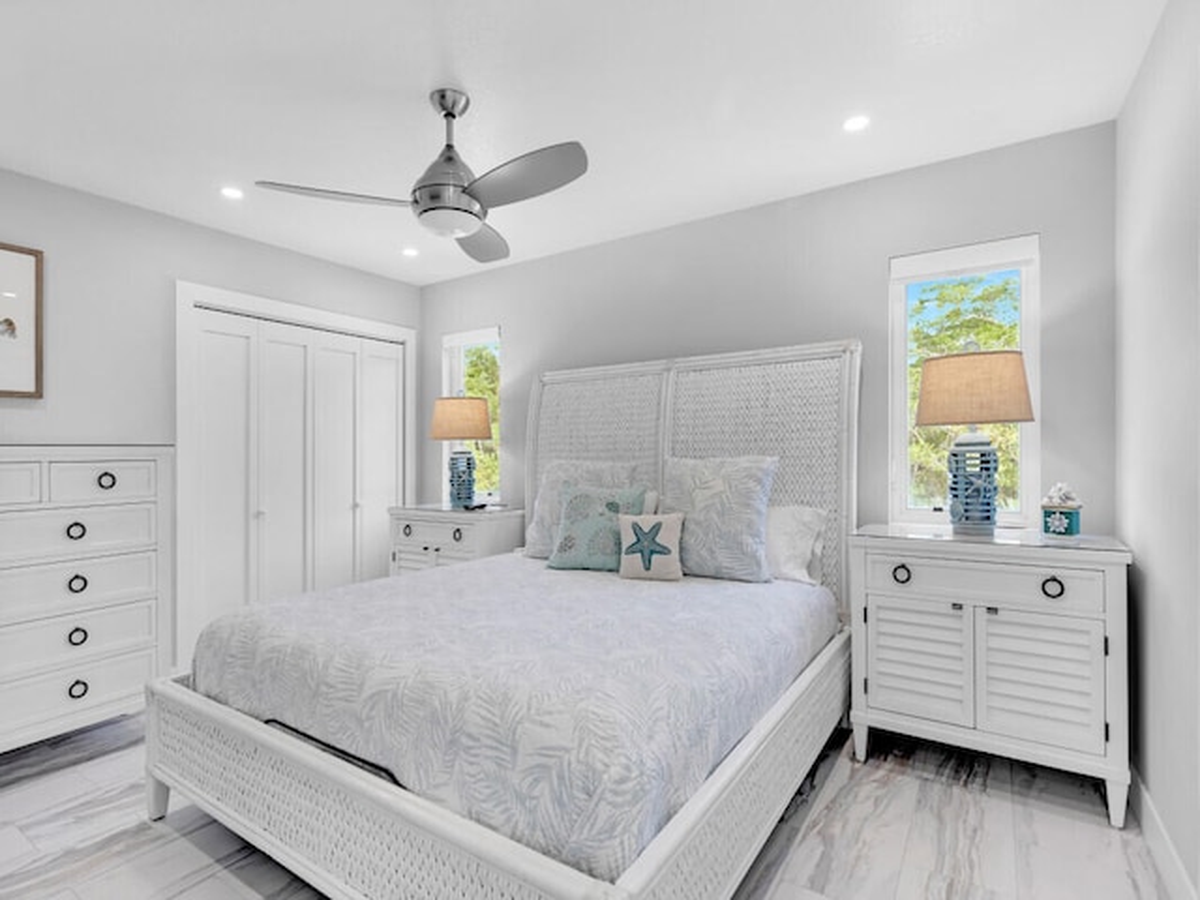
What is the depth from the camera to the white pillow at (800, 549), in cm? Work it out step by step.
Opposite edges: (797, 505), (797, 582)
Real size across the line of sight ≈ 33.5 cm
Size in the image = 582 − 505 = 77 px
Focal length ≈ 640 px
Distance = focal length × real size ÷ size in the image = 640 × 33.5 ÷ 77 = 278.4 cm
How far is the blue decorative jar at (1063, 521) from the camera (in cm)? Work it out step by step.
Opposite edges: (1042, 521), (1080, 521)
Real size across the line of sight ≈ 14.0 cm
Size in the image = 1080 − 1042 = 38 px
Distance = focal length × real size ÷ size in the image = 640 × 14.0 ÷ 38 = 235.8 cm
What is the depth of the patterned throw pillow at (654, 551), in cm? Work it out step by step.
Opposite edges: (650, 514), (650, 580)
Real size across the line of sight ≈ 26.6 cm
Size in the image = 580 − 514 = 66 px
Distance = focal length × real size ÷ size in the image = 640 × 26.6 ÷ 66 = 257.9 cm
